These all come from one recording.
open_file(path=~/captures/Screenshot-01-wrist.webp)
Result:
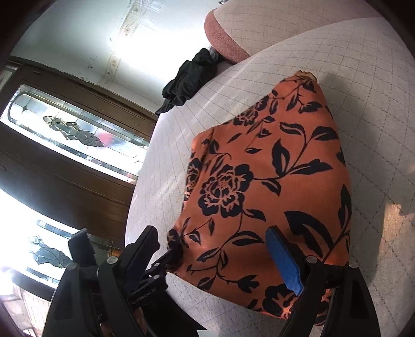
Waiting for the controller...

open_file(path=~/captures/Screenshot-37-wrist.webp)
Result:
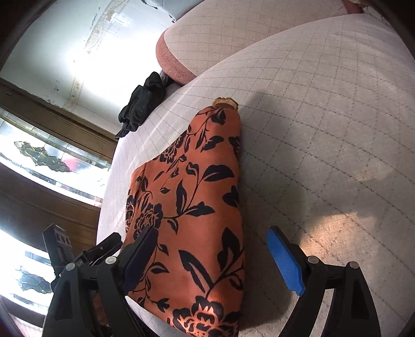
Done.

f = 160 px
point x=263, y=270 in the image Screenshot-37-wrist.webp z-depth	0.135 meters.
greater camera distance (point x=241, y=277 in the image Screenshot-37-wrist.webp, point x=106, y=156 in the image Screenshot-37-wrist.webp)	Point x=106, y=156 in the image Screenshot-37-wrist.webp.
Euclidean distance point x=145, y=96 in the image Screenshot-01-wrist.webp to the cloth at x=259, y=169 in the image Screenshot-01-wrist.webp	1.258 meters.
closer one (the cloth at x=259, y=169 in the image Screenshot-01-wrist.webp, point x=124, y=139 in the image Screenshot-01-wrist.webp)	The cloth at x=259, y=169 in the image Screenshot-01-wrist.webp.
